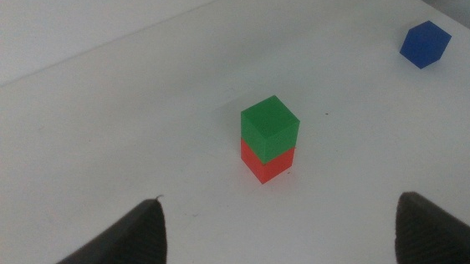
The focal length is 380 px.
narrower than 4.9 centimeters, the blue cube @ <426, 43>? Return a boolean.

false

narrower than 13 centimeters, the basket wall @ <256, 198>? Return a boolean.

I don't see the basket wall anywhere in the frame.

